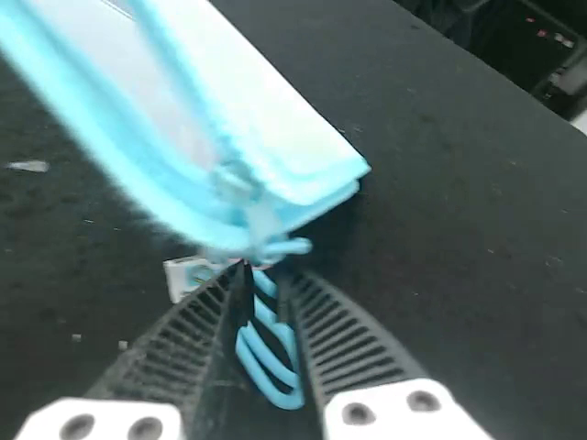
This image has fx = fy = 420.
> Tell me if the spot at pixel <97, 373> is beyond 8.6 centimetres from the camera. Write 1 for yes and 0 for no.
1
